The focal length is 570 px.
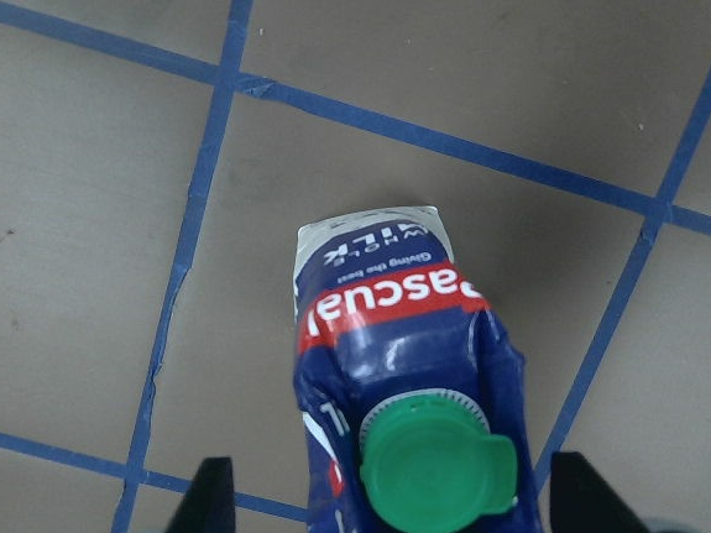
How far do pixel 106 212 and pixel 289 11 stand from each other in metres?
0.139

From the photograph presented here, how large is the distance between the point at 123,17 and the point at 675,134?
0.924ft

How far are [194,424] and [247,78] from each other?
198mm

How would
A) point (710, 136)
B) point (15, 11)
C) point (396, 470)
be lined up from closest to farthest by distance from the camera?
point (396, 470) < point (15, 11) < point (710, 136)

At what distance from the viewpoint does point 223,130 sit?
0.290 meters

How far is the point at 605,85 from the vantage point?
28.8cm

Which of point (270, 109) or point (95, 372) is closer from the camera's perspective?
point (270, 109)

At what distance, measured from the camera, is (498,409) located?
138mm

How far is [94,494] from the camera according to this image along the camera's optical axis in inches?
13.72

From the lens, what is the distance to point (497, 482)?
130 mm

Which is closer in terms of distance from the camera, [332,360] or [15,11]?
[332,360]

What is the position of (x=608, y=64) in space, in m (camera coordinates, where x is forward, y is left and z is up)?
(0.286, -0.125, 0.100)

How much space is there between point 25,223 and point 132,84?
0.095m

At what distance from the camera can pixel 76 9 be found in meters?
0.273

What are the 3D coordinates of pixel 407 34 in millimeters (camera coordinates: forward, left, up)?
(280, -25, 113)

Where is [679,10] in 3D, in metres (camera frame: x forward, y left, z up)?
(0.280, -0.157, 0.124)

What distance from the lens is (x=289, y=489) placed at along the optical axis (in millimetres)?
351

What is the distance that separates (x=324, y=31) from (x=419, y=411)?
21.0 centimetres

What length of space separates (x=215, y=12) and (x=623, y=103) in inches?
8.14

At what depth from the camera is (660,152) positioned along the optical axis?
0.979 feet

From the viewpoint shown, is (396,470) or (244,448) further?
(244,448)

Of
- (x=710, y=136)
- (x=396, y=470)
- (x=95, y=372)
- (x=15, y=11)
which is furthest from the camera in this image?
(x=95, y=372)

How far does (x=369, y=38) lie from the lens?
0.280m
